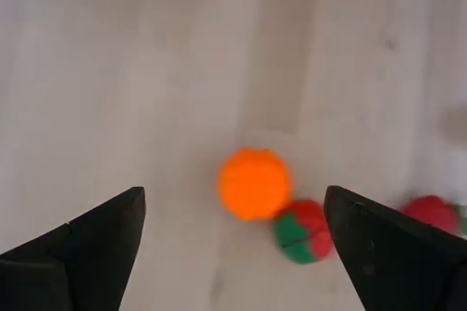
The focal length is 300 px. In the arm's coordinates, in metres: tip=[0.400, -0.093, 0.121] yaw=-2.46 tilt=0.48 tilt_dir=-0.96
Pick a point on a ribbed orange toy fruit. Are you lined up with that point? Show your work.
Ribbed orange toy fruit: pixel (255, 181)
Going straight down, the gripper lands at: (208, 192)
Offset right in the image ≈ 0.029 m
Offset up in the image ≈ 0.007 m
Image right, in the arm's axes = (cos(yaw), sin(yaw)) = (cos(-2.46), sin(-2.46)) = (-0.777, -0.630)
Image up, in the arm's axes = (-sin(yaw), cos(yaw)) = (0.630, -0.777)
Move = offset right * image right + offset up * image up = 0.029 * (-0.777, -0.630) + 0.007 * (0.630, -0.777) = (-0.018, -0.024) m
Goal = tip + move = (0.400, -0.093) + (-0.018, -0.024) = (0.382, -0.117) m
Length of the move = sqrt((-0.018)^2 + (-0.024)^2) = 0.030 m
Lined up (within 0.02 m)? 0.030 >= 0.02, so no
